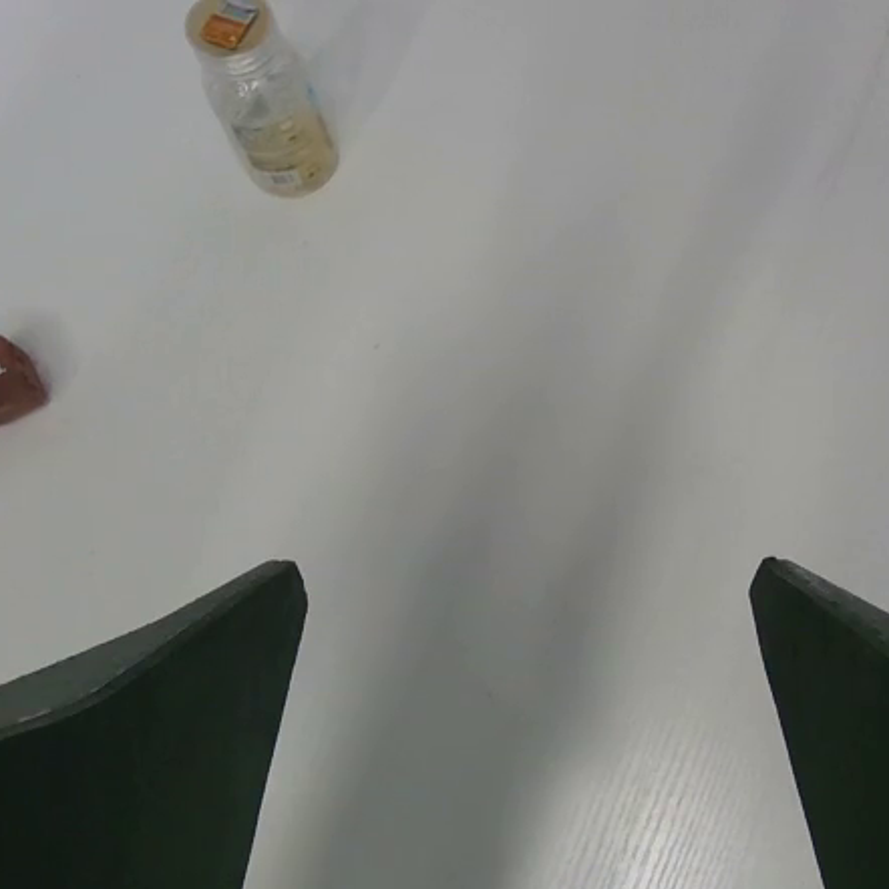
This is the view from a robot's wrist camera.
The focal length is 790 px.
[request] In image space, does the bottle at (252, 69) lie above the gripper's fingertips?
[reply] Yes.
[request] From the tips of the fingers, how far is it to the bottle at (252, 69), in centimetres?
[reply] 31.5 centimeters.
